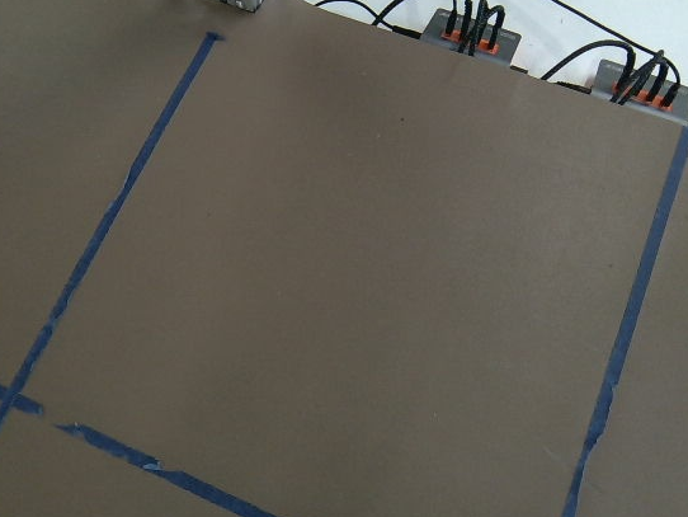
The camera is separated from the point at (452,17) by 59 cm.
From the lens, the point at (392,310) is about 44 cm away.
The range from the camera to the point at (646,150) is 48 cm.
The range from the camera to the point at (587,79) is 60 cm.
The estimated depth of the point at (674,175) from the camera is 47 cm.
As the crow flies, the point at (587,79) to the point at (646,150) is 16 cm.
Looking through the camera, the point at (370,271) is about 45 cm away.
